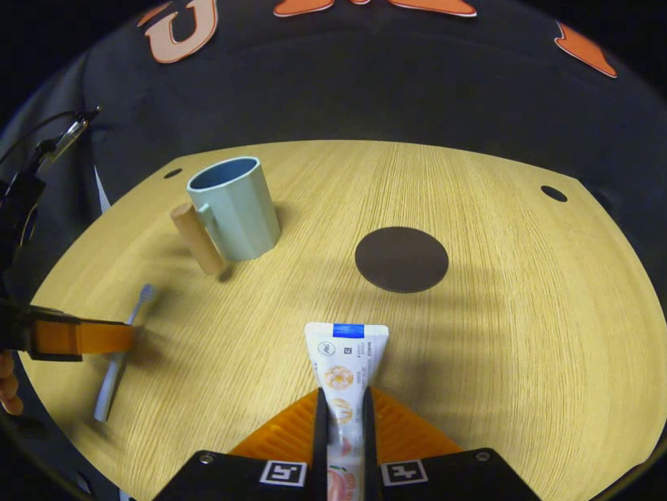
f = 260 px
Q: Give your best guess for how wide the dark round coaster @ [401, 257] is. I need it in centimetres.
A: Approximately 9.5 centimetres.
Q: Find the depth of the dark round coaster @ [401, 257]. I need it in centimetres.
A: Estimated at 25.5 centimetres.
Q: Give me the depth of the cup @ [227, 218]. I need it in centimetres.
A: Maybe 22.8 centimetres.
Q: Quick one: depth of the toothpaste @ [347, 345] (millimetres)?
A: The toothpaste @ [347, 345] sits about 142 millimetres away.
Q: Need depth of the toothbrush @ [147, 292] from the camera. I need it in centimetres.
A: Depth: 25.8 centimetres.
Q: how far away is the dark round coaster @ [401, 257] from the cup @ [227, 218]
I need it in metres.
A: I'd say 0.176 metres.
